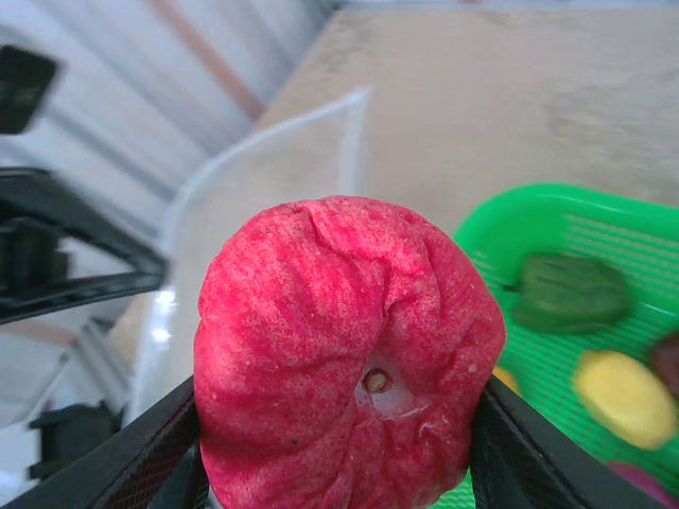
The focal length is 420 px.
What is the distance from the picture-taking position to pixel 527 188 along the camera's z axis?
1.115 ft

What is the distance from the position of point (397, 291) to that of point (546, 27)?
1.928 feet

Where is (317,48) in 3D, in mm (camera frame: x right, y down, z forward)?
(-35, -367, 750)

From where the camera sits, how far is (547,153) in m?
0.45

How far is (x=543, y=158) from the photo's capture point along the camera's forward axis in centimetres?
44.6

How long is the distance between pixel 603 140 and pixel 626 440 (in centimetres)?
28.8

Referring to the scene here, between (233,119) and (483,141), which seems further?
(233,119)

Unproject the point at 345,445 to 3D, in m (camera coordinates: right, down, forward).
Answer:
(0.002, 0.039, 0.083)

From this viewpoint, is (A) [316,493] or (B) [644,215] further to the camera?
(B) [644,215]

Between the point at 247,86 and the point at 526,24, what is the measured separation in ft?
1.55

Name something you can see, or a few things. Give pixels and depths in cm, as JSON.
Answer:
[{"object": "fruit", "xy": [348, 367], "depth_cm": 8.0}]

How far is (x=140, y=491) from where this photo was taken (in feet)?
0.21

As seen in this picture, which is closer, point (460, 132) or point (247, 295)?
point (247, 295)

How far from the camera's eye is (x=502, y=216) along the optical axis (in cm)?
34.6

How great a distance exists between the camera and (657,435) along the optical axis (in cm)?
27.6

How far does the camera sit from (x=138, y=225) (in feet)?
2.36

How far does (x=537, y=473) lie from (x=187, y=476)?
0.212 feet

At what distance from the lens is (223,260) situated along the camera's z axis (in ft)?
0.27
